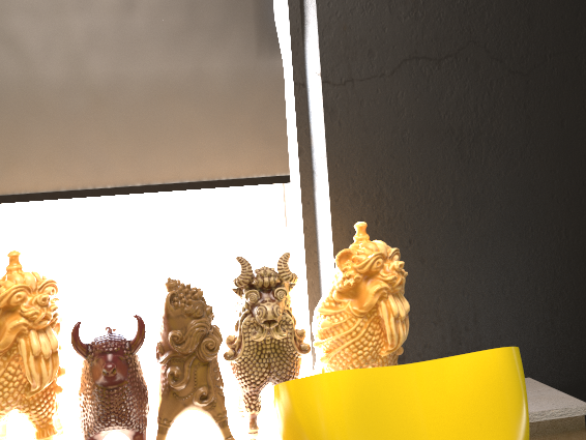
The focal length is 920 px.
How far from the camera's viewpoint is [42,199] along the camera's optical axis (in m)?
3.28

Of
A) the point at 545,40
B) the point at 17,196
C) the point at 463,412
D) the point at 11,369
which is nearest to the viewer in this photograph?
the point at 463,412

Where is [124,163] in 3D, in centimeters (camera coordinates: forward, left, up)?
(334, 62, 21)

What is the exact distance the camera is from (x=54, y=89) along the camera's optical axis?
3.26 m

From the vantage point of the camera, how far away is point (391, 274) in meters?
2.86

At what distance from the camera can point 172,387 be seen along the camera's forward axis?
280 centimetres

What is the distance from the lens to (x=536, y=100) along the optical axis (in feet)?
11.5

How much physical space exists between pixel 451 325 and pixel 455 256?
0.25 metres

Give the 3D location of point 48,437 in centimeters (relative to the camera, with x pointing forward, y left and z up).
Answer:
(273, 71, -63)

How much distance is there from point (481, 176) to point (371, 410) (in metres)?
1.46

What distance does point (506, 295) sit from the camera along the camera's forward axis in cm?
351

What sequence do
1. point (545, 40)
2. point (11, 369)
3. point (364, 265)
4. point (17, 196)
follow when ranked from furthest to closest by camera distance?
point (545, 40)
point (17, 196)
point (364, 265)
point (11, 369)

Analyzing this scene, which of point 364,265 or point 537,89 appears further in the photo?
point 537,89

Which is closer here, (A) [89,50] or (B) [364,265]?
(B) [364,265]

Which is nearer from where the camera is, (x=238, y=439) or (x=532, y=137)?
(x=238, y=439)

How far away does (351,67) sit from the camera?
3.31 metres

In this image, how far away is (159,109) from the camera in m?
3.36

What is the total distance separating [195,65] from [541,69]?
132 centimetres

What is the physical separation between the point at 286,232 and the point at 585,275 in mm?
1168

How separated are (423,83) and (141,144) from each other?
3.51ft

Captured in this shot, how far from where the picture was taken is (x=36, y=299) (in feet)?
8.55

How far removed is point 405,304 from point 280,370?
0.44 meters

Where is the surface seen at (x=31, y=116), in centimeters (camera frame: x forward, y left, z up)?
(324, 94, 37)
